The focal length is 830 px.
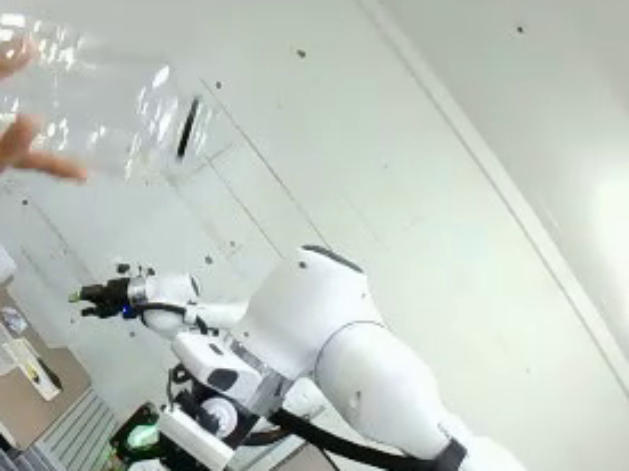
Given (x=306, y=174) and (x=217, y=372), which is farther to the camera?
(x=306, y=174)

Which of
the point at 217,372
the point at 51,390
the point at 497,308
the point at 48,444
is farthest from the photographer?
the point at 497,308

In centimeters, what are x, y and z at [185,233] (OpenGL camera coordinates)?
(-49.4, 1.2, -316.7)

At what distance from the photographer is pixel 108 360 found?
3.012 meters

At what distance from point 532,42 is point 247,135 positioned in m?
1.161

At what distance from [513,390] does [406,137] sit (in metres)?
1.108

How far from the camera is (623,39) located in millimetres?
2285

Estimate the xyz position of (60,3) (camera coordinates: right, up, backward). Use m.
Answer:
(-0.992, 0.960, -3.147)

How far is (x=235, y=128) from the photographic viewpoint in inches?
126.56

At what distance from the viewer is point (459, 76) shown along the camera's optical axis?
3.196m

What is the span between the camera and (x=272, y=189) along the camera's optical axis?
321.7 cm

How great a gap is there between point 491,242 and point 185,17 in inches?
59.63

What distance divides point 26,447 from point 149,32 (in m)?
1.892

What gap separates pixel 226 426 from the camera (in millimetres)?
770

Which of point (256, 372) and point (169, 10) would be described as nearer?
point (256, 372)

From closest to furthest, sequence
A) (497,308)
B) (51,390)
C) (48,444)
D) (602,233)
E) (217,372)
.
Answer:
(217,372)
(48,444)
(51,390)
(602,233)
(497,308)

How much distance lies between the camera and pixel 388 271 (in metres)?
3.256

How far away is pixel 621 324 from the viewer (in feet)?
10.642

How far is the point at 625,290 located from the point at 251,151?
1.548m

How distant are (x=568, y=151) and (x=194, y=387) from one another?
2396 millimetres

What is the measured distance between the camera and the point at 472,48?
3.003 metres

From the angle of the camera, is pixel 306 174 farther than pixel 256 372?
Yes

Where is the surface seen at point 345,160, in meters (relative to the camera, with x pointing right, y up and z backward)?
(0.125, 0.298, -3.263)
